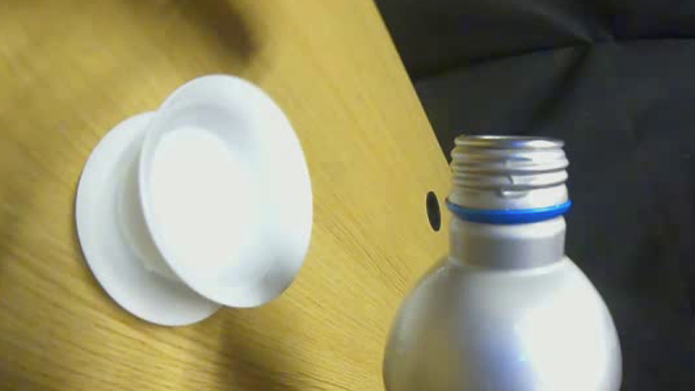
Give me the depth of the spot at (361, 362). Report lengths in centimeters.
roughly 29.4 centimeters
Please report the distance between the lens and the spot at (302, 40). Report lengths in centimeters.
roughly 39.7 centimeters
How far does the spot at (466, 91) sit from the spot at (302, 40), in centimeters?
roughly 41.5 centimeters
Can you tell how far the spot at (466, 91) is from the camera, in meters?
roughly 0.721 meters
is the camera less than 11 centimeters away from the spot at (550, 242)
yes
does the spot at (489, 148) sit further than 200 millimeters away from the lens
no
